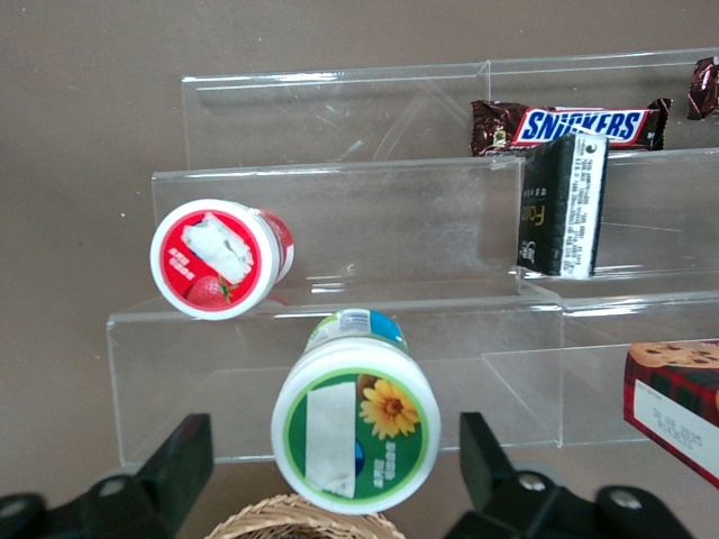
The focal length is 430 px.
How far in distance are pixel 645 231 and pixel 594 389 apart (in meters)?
0.181

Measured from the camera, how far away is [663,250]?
0.343 m

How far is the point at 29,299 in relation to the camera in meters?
0.361

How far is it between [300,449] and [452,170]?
0.659ft

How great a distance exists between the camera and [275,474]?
1.246 ft

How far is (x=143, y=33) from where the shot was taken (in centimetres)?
34.3

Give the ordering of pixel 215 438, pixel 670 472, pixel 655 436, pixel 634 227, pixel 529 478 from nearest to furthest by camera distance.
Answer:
pixel 529 478 → pixel 655 436 → pixel 215 438 → pixel 634 227 → pixel 670 472

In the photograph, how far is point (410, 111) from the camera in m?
0.352

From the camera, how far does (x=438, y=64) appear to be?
349mm

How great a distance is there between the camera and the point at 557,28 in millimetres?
348

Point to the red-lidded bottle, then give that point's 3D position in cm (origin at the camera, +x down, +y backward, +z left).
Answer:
(219, 258), at (-0.5, -19.1, 6.4)

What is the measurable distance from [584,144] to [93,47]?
370 mm

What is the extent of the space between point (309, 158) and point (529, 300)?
0.214 metres

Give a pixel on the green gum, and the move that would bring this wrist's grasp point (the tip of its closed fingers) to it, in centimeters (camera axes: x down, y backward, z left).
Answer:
(356, 421), offset (-0.6, 2.1, -0.7)

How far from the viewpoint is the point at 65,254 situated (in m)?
0.358

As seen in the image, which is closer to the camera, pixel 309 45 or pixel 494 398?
pixel 494 398

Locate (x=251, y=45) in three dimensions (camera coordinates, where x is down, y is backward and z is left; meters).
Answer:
(-0.181, -0.346, 0.091)

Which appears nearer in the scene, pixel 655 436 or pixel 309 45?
pixel 655 436

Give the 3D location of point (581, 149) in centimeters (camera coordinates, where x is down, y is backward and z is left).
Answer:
(-6.1, -21.7, -10.9)
